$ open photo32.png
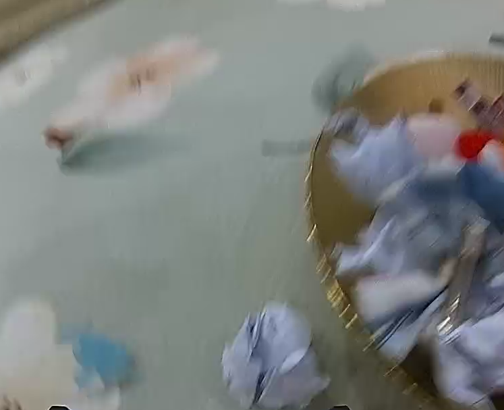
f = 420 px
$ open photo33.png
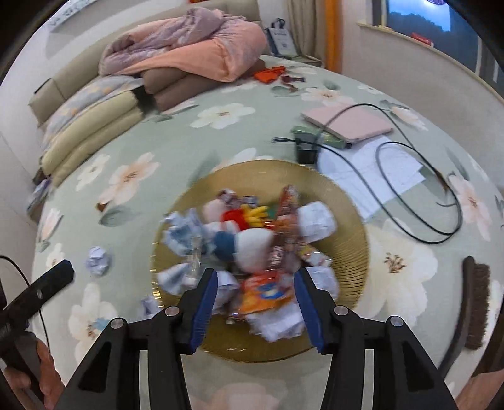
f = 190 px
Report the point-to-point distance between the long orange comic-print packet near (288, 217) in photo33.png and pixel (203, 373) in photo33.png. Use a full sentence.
As the crow flies, the long orange comic-print packet near (288, 217) in photo33.png to pixel (203, 373) in photo33.png is 23.7 centimetres.
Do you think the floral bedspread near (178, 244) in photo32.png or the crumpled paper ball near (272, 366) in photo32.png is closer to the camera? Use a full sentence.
Comparing the floral bedspread near (178, 244) in photo32.png with the crumpled paper ball near (272, 366) in photo32.png, the nearer to the camera is the crumpled paper ball.
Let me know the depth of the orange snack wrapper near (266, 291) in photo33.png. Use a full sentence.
The camera is separated from the orange snack wrapper near (266, 291) in photo33.png by 17.0 centimetres.
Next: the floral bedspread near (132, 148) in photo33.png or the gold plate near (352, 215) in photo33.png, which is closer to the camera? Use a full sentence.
Out of the floral bedspread near (132, 148) in photo33.png and the gold plate near (352, 215) in photo33.png, closest to the camera is the gold plate.
